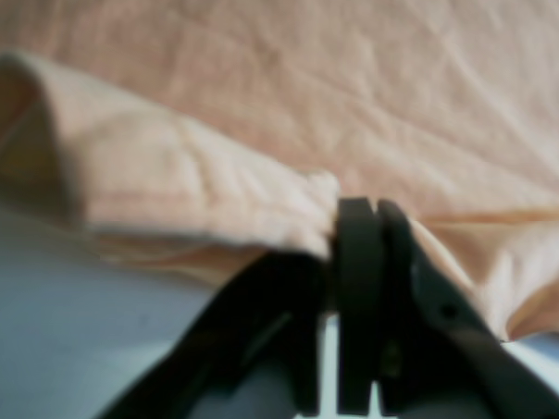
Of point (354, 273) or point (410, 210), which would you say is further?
point (410, 210)

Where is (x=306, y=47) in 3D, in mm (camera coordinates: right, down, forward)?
(11, -59, 195)

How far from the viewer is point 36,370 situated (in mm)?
159

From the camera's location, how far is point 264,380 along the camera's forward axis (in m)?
0.086

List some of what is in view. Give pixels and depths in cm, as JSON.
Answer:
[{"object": "shirt", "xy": [485, 65], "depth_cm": 21.8}]

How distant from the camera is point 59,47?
6.71 inches

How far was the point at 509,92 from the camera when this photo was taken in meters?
0.220

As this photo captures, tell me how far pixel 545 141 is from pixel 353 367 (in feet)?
0.585

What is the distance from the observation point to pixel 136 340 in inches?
6.52

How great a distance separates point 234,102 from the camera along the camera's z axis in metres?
0.184

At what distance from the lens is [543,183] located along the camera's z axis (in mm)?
216

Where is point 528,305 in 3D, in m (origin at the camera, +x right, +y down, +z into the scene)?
(0.098, 0.038, 0.184)

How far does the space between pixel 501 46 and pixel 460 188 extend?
7.0cm

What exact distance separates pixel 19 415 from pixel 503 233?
6.68 inches

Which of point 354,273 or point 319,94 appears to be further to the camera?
point 319,94

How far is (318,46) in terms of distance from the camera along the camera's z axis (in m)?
0.196

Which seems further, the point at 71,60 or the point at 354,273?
the point at 71,60

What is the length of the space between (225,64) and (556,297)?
156mm
